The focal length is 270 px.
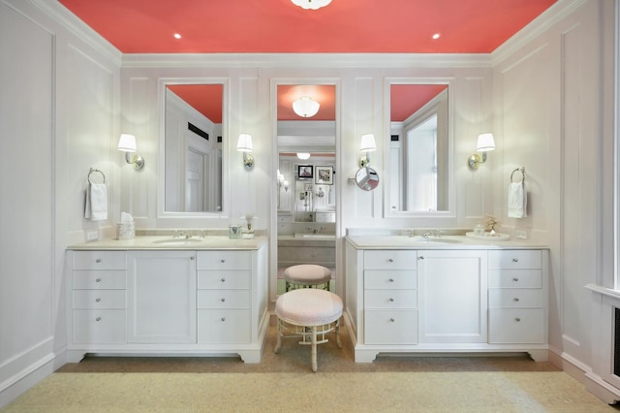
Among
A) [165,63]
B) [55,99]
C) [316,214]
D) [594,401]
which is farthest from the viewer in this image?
[316,214]

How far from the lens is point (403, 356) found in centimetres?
214

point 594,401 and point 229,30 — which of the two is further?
point 229,30

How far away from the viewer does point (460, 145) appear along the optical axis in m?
2.69

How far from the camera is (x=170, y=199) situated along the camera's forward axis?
2.68 meters

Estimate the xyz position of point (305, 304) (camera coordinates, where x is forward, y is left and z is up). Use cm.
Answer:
(201, 3, -73)

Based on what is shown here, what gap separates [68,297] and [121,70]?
2.09m

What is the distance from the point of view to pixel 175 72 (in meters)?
2.66

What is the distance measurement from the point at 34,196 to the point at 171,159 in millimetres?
1052

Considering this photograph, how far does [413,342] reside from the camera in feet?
6.73

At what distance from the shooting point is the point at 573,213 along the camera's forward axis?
6.32 feet

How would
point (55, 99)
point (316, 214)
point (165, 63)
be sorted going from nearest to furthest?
point (55, 99) < point (165, 63) < point (316, 214)

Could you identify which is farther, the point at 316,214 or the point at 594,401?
the point at 316,214

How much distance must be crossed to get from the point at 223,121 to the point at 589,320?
3.26m

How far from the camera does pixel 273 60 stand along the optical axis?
2.64m

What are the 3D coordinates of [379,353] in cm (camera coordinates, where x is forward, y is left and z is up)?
(212, -54, -115)

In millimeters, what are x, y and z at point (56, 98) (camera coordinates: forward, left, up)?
(2002, 1862, 794)

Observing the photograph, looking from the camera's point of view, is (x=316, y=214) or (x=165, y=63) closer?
(x=165, y=63)

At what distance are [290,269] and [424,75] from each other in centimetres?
234

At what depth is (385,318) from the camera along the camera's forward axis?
2.05 m

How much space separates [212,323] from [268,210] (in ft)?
3.60

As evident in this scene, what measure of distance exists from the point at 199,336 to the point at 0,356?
1102 mm

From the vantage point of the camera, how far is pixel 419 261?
206 centimetres
